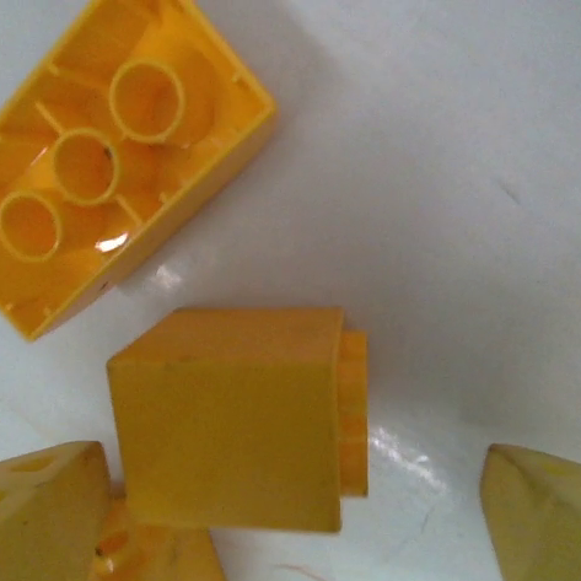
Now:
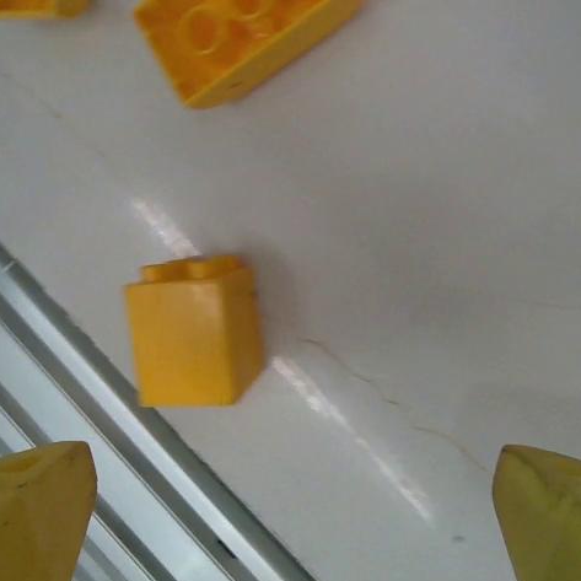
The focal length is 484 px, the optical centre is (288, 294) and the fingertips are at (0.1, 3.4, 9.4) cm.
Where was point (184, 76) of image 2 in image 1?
[21, 295]
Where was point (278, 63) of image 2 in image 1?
[163, 235]
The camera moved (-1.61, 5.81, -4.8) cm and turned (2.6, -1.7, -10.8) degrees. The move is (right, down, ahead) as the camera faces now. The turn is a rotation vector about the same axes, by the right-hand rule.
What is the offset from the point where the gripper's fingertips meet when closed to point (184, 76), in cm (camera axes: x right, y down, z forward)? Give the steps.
Match in image 1: (21, 295)
Lens distortion: small
Without the rotation = (21, 295) rotated by (-2.6, 1.7, 10.8) degrees = (42, 269)
Disparity in y = 269 − 76 = 193 px
Pixels from centre = 269 − 294 = -25 px
Depth = (focal length × move down − pixels from centre × move ahead) / disparity = (484 × 5.81 − (-25) × (-4.8)) / 193 = (2812.04 − 120) / 193 = 2692.04 / 193 = 13.9 cm
Right of the camera = (x − centre x) × depth / focal length = (184 − 288) × 13.9 / 484 = -3.0 cm
Down from the camera = (y − centre y) × depth / focal length = (76 − 294) × 13.9 / 484 = -6.3 cm
Offset = (right, down, depth) − fingertips = (-3.0, -6.3, 13.9) − (0.1, 3.4, 9.4) = (-3.1, -9.7, 4.5) cm
Would closing now pinch that exact spot? no
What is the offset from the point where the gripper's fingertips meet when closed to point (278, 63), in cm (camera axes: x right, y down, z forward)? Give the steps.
Match in image 1: (163, 235)
Lens distortion: small
Without the rotation = (163, 235) rotated by (-2.6, 1.7, 10.8) degrees = (190, 237)
Disparity in y = 237 − 63 = 174 px
Pixels from centre = 237 − 294 = -57 px
Depth = (focal length × move down − pixels from centre × move ahead) / disparity = (484 × 5.81 − (-57) × (-4.8)) / 174 = (2812.04 − 273.6) / 174 = 2538.44 / 174 = 14.6 cm
Right of the camera = (x − centre x) × depth / focal length = (278 − 288) × 14.6 / 484 = -0.3 cm
Down from the camera = (y − centre y) × depth / focal length = (63 − 294) × 14.6 / 484 = -7.0 cm
Offset = (right, down, depth) − fingertips = (-0.3, -7.0, 14.6) − (0.1, 3.4, 9.4) = (-0.4, -10.4, 5.2) cm
Would closing now pinch that exact spot? no
